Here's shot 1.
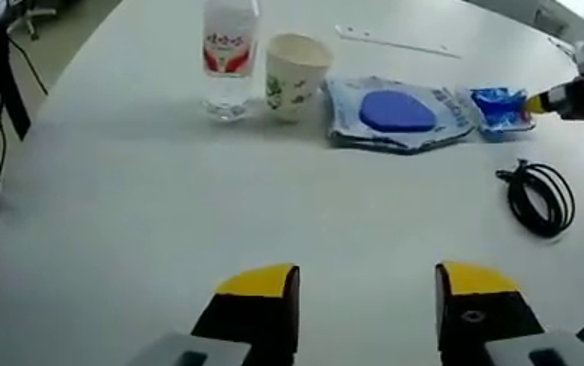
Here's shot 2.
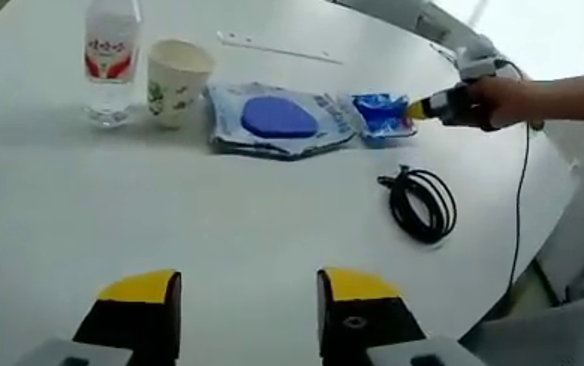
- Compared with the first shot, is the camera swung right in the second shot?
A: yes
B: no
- A
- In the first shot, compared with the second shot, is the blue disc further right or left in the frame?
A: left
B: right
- B
